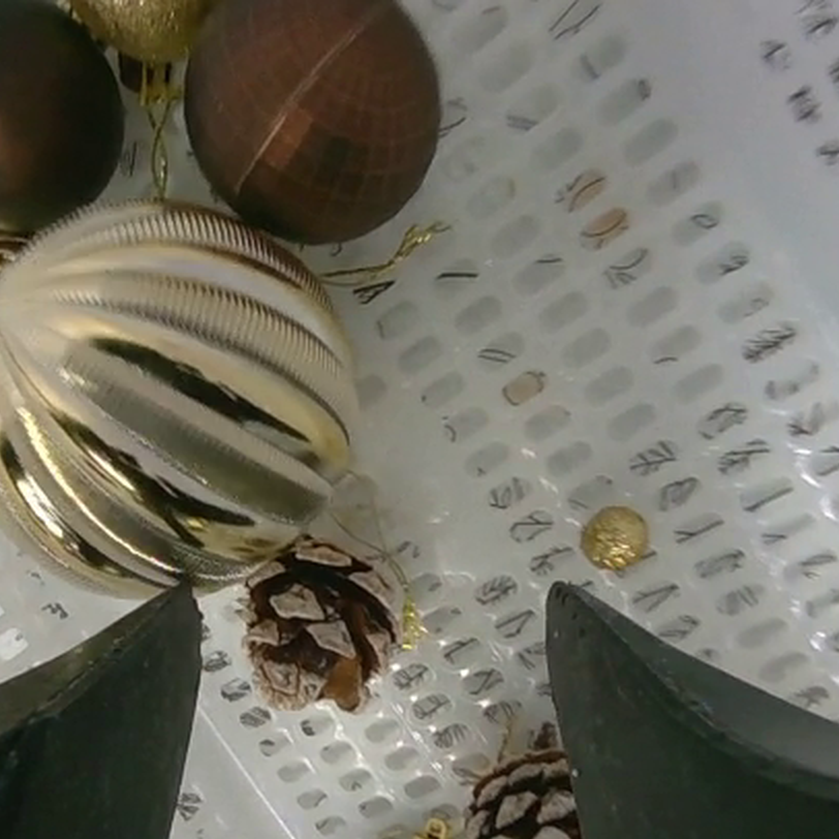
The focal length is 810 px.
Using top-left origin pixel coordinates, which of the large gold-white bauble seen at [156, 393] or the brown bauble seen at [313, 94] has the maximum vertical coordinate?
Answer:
The large gold-white bauble.
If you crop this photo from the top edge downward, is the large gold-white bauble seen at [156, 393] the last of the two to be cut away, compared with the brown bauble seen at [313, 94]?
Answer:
Yes.
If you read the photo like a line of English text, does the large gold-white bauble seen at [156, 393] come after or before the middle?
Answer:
Before.
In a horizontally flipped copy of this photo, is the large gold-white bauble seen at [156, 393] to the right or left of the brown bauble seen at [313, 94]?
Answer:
Right.
